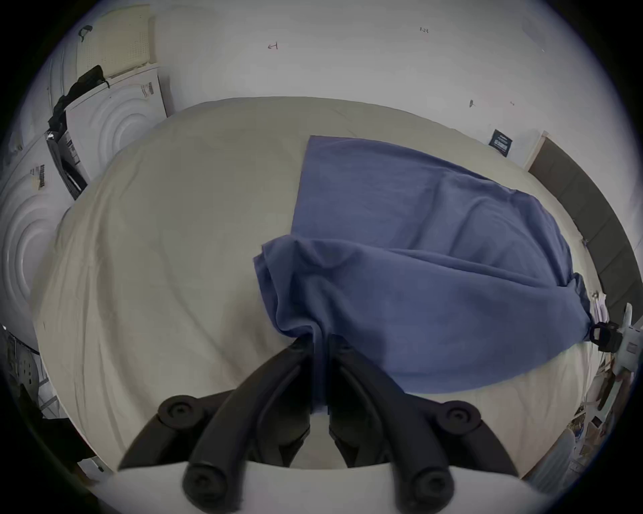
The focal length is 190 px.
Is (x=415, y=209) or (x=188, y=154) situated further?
(x=188, y=154)

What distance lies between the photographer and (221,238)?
0.155m

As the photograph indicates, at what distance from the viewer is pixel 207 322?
0.115 meters

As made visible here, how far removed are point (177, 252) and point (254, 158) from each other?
16.9cm

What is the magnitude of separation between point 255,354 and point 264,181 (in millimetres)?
180

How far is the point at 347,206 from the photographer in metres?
0.191

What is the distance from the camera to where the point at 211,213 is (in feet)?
0.562

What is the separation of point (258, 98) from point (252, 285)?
901 millimetres

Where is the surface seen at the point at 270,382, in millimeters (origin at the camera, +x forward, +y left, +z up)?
(62, 20, -49)

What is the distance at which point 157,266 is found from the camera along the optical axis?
133 millimetres

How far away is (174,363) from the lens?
0.094 metres

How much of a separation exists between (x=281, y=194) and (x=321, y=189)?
0.044 metres

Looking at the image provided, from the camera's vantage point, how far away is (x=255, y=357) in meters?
0.107

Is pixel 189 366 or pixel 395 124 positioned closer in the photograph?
pixel 189 366

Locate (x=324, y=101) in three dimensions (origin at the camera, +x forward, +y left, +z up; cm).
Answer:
(56.2, -0.9, 59.5)

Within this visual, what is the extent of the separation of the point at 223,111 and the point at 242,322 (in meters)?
0.682

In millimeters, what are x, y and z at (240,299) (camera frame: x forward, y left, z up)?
(127, 59, -30)

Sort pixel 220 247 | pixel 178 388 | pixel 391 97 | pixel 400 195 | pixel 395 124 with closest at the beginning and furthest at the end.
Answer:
pixel 178 388 < pixel 220 247 < pixel 400 195 < pixel 395 124 < pixel 391 97

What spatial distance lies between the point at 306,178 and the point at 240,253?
12.0 centimetres

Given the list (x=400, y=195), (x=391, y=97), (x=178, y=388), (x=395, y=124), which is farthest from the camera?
(x=391, y=97)

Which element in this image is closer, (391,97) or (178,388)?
(178,388)

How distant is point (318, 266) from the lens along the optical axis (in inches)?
5.83

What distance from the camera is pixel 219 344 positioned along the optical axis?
0.354 ft
